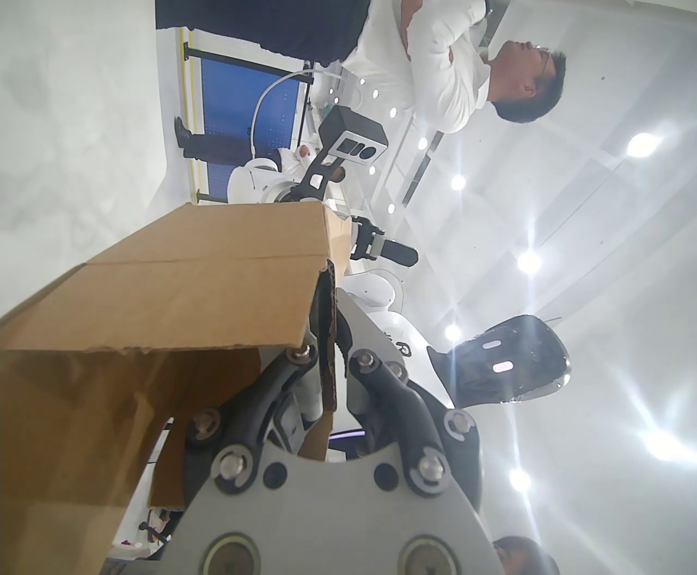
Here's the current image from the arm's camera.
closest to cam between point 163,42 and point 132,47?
point 132,47
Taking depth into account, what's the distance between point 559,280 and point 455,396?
13.4 feet
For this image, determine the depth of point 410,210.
17.2 feet
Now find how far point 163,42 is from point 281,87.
3.5 feet
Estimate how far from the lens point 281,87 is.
8.3 feet
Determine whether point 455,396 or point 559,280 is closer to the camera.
point 455,396
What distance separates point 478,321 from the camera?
14.2 feet
